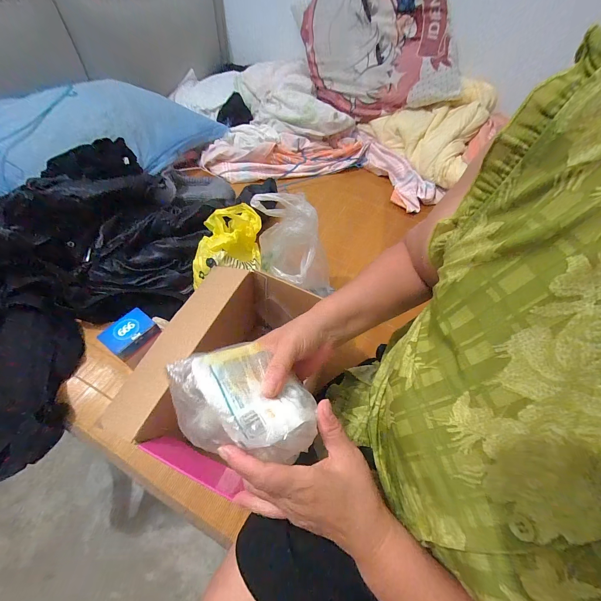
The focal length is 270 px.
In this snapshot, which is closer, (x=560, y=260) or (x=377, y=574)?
(x=560, y=260)

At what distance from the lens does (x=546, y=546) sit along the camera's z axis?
0.147 meters

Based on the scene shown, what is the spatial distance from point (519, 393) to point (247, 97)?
136.7 centimetres

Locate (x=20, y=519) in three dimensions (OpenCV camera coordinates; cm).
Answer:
(-75.0, 58.6, 72.9)

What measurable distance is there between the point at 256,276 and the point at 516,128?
366 millimetres

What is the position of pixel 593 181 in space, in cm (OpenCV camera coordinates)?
(15.8, -6.4, 14.7)

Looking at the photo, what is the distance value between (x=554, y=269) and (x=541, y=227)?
0.088ft

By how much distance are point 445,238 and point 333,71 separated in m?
1.131

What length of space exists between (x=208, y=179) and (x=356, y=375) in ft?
2.618

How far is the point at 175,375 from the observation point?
242 mm

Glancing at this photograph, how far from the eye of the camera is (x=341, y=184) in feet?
3.171

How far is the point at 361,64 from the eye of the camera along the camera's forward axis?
97.7 centimetres

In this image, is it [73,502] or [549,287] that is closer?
[549,287]

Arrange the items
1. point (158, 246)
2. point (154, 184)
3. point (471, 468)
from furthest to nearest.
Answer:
point (154, 184)
point (158, 246)
point (471, 468)

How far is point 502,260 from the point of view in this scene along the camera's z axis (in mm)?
179

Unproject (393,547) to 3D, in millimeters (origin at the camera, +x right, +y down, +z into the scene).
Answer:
(77, 205, 226)

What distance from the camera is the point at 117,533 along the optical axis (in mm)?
734

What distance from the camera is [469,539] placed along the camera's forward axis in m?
0.177

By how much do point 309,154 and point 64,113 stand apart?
71.1cm

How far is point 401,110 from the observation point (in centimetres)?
98.1

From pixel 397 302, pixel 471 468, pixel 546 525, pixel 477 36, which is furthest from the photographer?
pixel 477 36

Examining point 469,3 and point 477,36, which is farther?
point 477,36

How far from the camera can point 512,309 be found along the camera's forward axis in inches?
6.79
